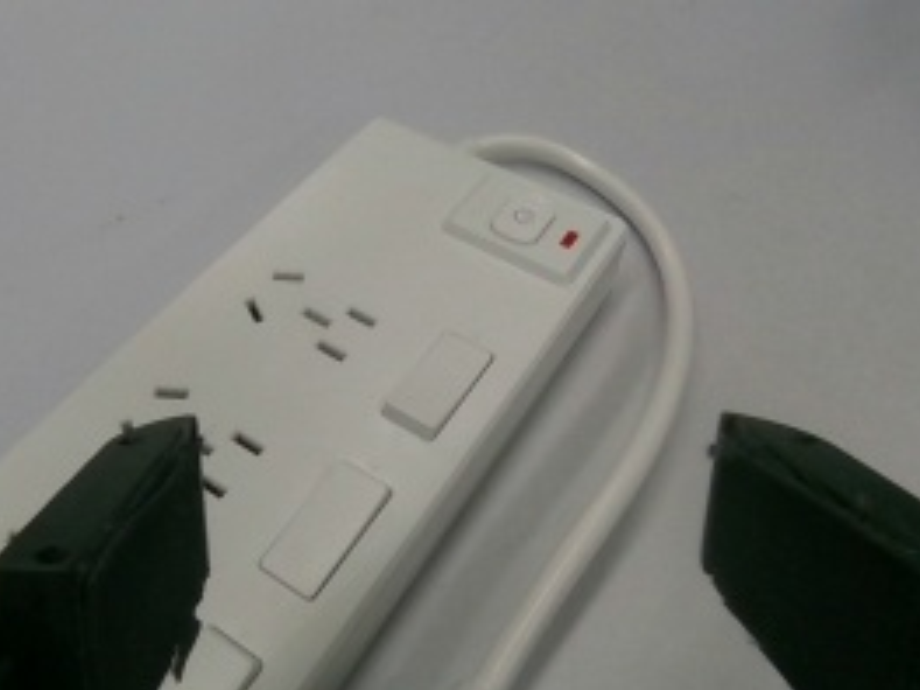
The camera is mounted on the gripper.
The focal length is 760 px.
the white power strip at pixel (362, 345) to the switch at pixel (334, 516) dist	2 in
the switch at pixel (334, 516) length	1 in
